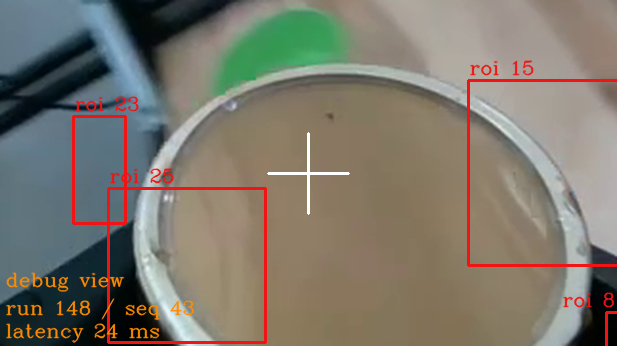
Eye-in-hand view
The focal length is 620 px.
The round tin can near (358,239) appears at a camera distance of 8.3 cm.
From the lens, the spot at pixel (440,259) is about 8.1 cm away.
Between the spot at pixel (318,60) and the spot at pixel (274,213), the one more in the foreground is the spot at pixel (274,213).
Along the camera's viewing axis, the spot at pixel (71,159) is 198.9 cm out.
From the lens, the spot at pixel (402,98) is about 9.6 cm away.
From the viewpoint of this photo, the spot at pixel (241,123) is 9.3 cm away.
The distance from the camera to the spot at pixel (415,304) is 7.7 cm.
